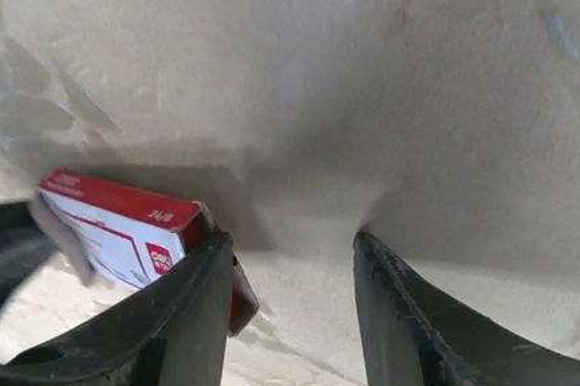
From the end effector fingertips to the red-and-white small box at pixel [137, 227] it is 4 centimeters.
